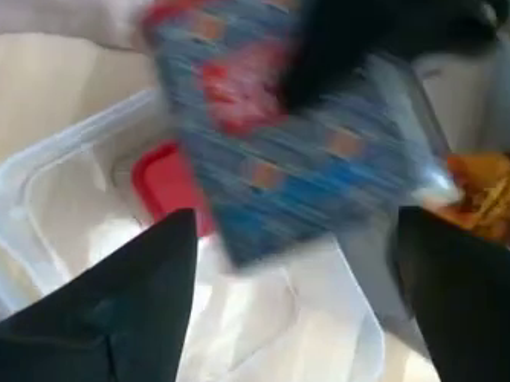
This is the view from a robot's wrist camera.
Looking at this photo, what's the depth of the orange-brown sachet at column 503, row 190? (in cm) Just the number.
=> 28.7
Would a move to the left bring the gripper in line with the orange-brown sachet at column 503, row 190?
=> no
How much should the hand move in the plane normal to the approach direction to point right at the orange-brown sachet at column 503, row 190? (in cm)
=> 13.7 right, 7.1 down
